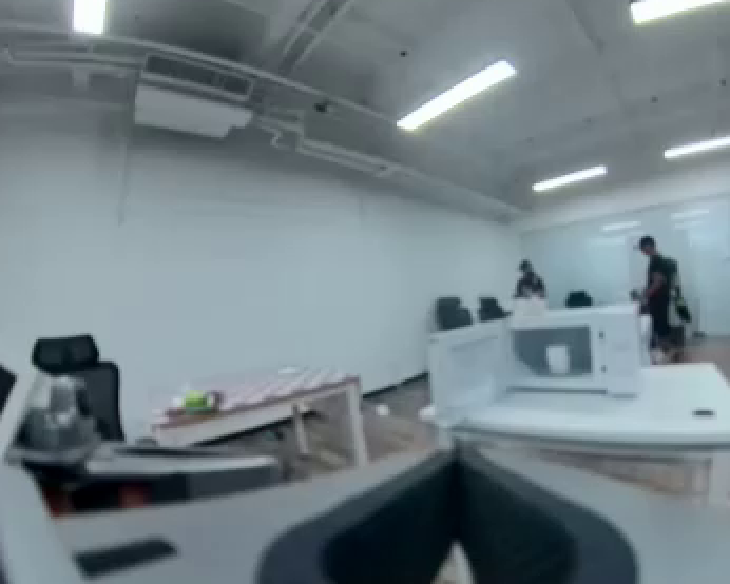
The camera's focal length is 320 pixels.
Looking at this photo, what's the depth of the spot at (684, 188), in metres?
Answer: Its depth is about 3.411 m.
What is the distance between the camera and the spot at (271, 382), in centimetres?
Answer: 178.4 cm or so.
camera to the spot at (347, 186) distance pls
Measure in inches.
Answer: It's roughly 161.1 in from the lens.
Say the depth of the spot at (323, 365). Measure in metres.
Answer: 3.633 m or so.
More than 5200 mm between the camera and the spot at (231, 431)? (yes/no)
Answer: No.
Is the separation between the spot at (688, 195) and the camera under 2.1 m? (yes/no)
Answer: No.
